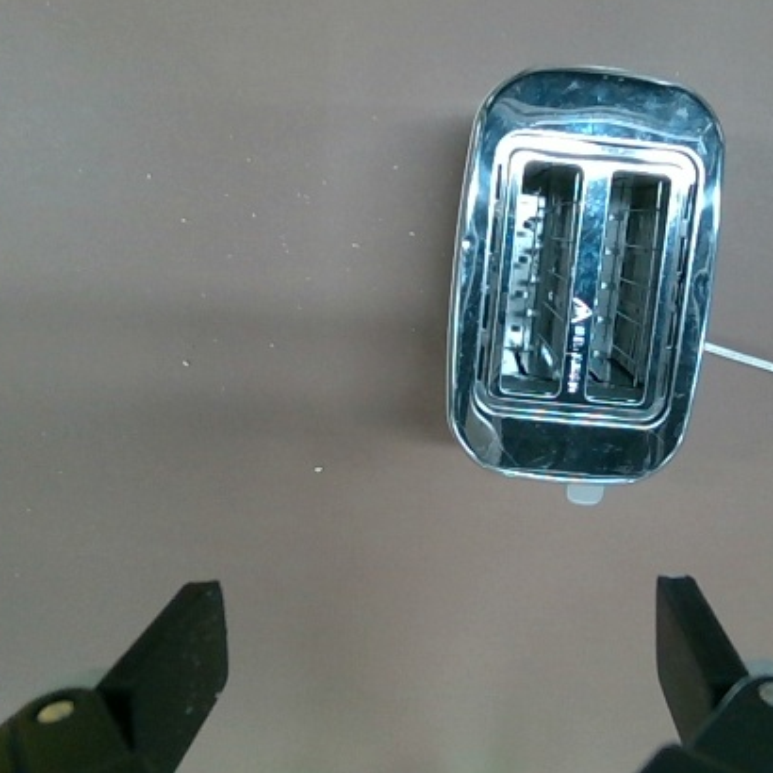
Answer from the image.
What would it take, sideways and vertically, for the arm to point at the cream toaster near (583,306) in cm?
right by 6.9, then up by 3.9
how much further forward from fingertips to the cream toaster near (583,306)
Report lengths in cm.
27.4
